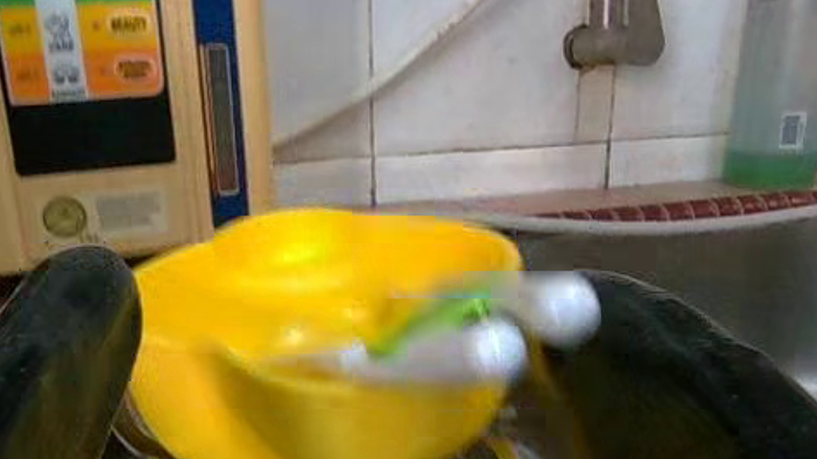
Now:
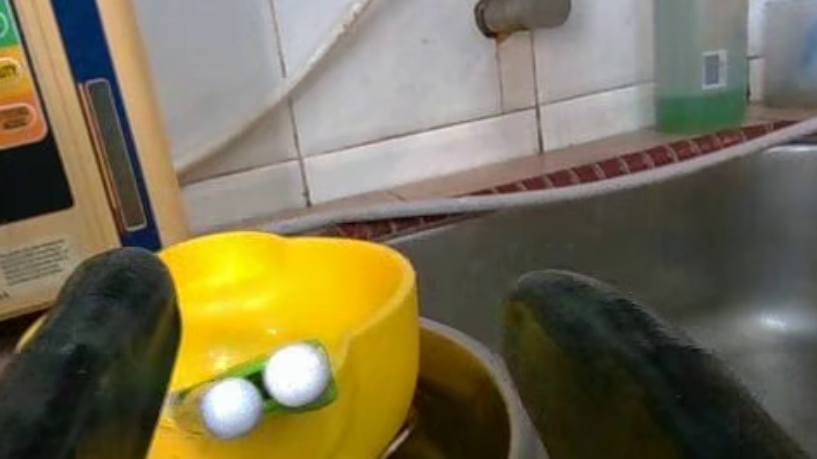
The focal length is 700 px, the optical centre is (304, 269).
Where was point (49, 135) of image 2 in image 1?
[164, 90]
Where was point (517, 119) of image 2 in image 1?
[587, 152]
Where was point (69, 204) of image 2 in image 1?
[171, 159]
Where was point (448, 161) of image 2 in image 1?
[514, 181]
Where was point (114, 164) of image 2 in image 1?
[219, 129]
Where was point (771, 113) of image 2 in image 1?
out of view
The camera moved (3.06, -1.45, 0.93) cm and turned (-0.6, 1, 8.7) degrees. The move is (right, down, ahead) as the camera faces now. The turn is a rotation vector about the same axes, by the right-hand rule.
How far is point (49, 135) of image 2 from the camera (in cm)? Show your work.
Match in image 1: (164, 90)
Lens distortion: small
Without the rotation = (164, 90) rotated by (0.6, -1, -8.7) degrees = (125, 106)
Disparity in x = 125 - 49 = 76 px
Pixels from centre = 125 - 304 = -179 px
Depth = (focal length × move right - pixels from centre × move ahead) / disparity = (700 × 3.06 - (-179) × 0.93) / 76 = (2142 - (-166.47)) / 76 = 2308.47 / 76 = 30.4 cm
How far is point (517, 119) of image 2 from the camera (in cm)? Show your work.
Match in image 1: (587, 152)
Lens distortion: small
Without the rotation = (587, 152) rotated by (0.6, -1, -8.7) degrees = (552, 105)
Disparity in x = 552 - 517 = 35 px
Pixels from centre = 552 - 304 = 248 px
Depth = (focal length × move right - pixels from centre × move ahead) / disparity = (700 × 3.06 - 248 × 0.93) / 35 = (2142 - 230.64) / 35 = 1911.36 / 35 = 54.6 cm
